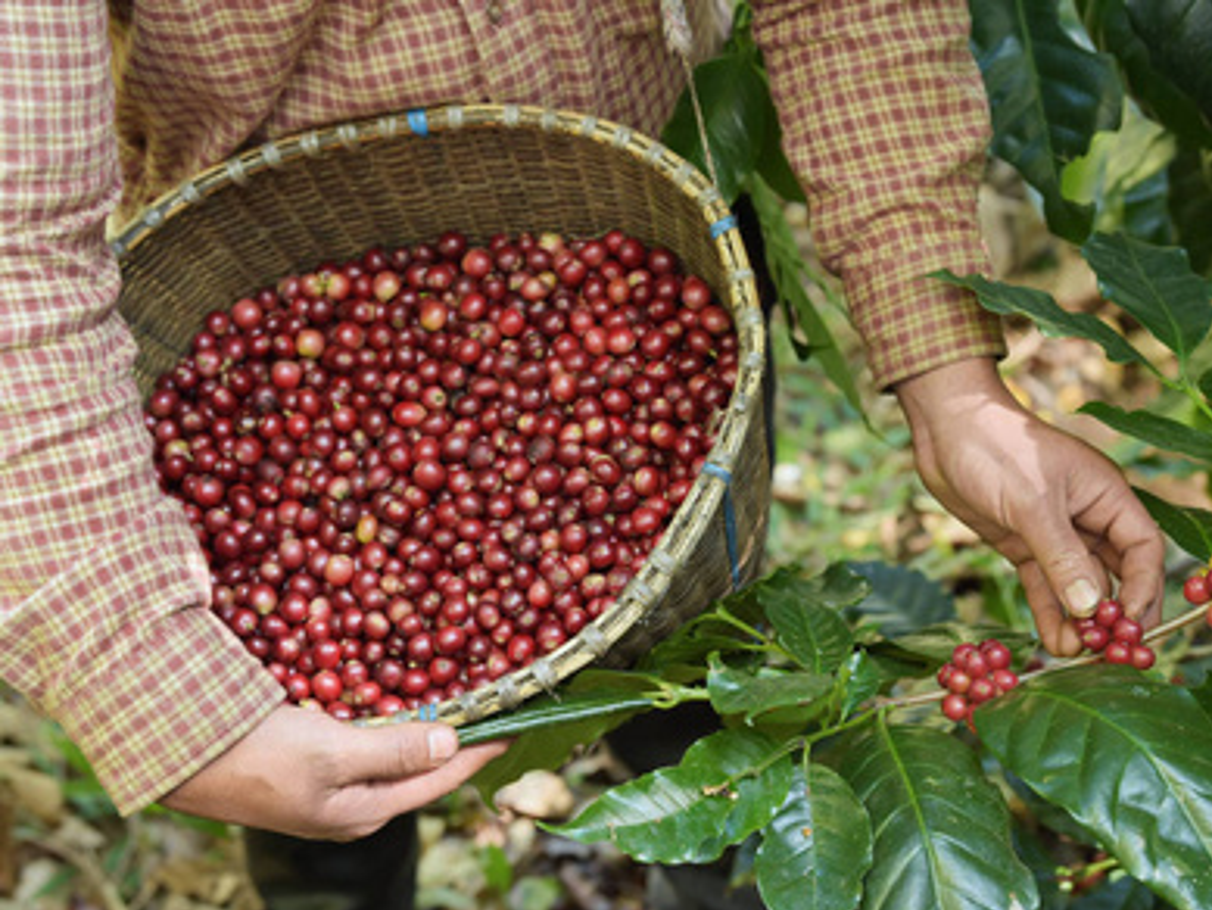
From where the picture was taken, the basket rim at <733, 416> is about 0.909 metres away.
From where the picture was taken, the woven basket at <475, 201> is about 1.103 metres away.
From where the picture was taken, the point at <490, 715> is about 0.907 metres away.
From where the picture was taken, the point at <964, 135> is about 0.969 metres away.
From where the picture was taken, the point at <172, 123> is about 1.036 metres away.
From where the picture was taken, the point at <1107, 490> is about 0.900 metres away.
